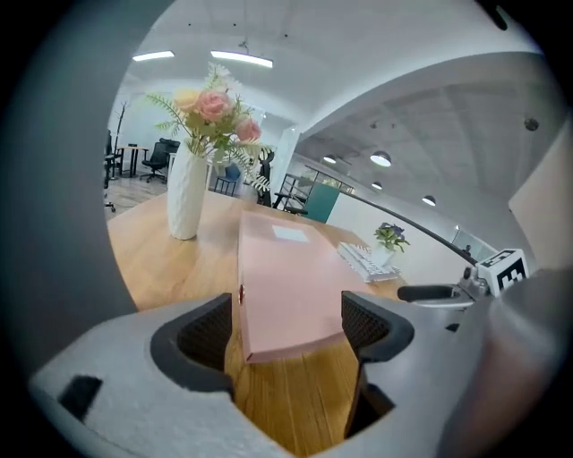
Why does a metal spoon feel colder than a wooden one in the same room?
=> Metal conducts heat away from your hand faster than wood does.
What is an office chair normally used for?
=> It is used for sitting on, usually while working at a desk.
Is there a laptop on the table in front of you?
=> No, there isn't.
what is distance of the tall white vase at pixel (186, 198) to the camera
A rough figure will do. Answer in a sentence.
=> It's about 0.2 metres away.
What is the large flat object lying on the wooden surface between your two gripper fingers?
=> A pink box
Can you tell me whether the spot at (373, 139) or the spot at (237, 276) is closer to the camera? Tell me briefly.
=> The spot at (237, 276), I think.
